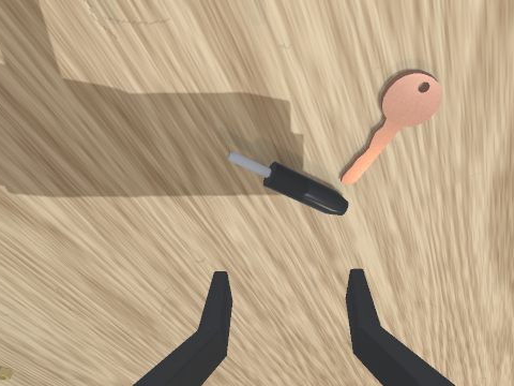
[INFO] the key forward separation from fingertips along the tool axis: 0.054 metres.
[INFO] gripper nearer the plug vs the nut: The plug.
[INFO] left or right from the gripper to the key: Right.
